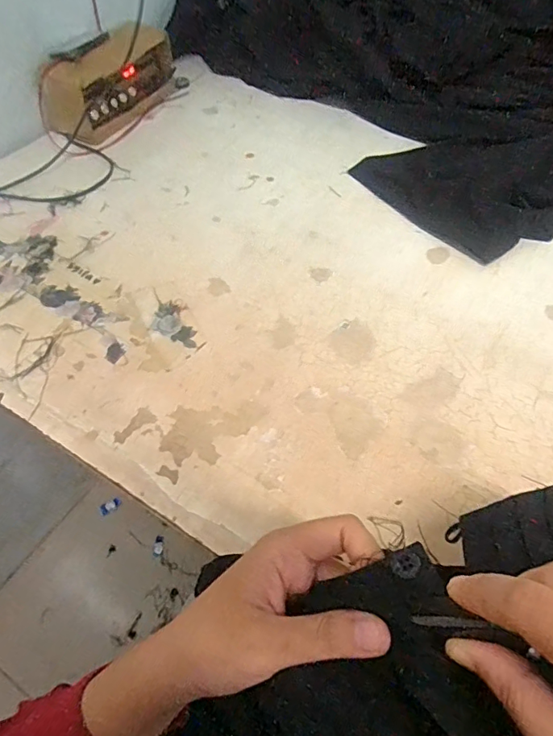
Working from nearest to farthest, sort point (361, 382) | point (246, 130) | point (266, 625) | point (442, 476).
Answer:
point (266, 625) → point (442, 476) → point (361, 382) → point (246, 130)

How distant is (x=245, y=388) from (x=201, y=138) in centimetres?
40.1

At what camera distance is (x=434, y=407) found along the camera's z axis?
15.57 inches

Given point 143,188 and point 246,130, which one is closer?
point 143,188

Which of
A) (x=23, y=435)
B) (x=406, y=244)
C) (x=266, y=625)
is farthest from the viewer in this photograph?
(x=23, y=435)

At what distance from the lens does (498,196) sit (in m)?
0.526

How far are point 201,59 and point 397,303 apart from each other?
569 millimetres

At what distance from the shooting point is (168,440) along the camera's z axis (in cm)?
37.9

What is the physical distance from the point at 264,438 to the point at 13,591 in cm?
96.4

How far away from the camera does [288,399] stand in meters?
0.400

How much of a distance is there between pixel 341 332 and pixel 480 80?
1.366 feet

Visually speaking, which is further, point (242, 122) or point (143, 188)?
point (242, 122)

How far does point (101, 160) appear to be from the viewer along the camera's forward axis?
0.607 m

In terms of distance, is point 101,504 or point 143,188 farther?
point 101,504

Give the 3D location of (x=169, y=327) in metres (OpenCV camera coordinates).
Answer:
(-0.102, -0.039, 0.446)

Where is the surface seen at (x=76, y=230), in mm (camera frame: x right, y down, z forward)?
(-221, -152, 515)

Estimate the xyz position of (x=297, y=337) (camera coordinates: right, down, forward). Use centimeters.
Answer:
(2.0, -2.9, 43.9)

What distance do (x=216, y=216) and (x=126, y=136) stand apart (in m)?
0.203

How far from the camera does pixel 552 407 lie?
39.4 centimetres

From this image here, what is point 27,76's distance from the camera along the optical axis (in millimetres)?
599

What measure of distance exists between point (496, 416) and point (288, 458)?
0.586ft

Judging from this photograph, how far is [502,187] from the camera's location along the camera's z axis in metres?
0.532

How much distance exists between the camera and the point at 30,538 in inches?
39.57
